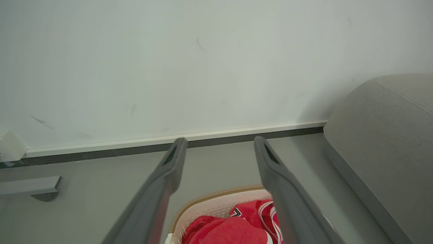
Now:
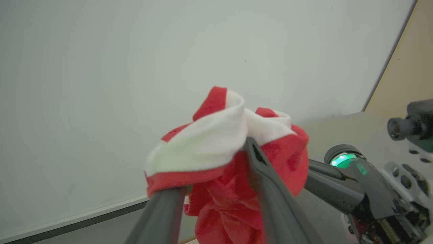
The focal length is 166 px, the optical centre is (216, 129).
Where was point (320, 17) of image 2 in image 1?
out of view
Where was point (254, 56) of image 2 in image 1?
out of view
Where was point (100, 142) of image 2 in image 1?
[166, 50]
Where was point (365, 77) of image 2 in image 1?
out of view
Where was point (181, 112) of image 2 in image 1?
[267, 20]
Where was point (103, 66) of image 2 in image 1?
out of view
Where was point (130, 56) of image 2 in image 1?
out of view
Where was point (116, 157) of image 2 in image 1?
[181, 75]
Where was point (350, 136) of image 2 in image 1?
out of view
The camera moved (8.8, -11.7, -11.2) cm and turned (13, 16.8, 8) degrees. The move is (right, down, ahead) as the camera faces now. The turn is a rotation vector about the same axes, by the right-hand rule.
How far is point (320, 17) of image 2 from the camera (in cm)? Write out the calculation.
Same point in image 1: out of view, so can't triangulate
Estimated depth ≈ 68.5 cm
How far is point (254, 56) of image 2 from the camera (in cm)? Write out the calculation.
Same point in image 1: out of view, so can't triangulate
Estimated depth ≈ 62.2 cm
